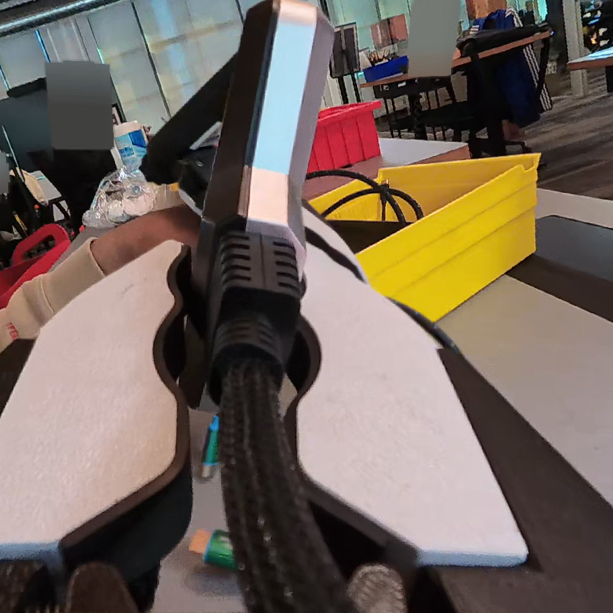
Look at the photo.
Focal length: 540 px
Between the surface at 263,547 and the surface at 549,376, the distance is 38.6 centimeters.
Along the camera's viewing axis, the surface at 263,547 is 5.7 centimeters out.
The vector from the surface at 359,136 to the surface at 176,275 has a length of 100.7 centimeters.
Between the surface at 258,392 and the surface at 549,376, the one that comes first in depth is the surface at 258,392.
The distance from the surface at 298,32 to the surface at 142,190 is 120.6 centimeters.
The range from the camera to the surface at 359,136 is 105.7 centimeters.
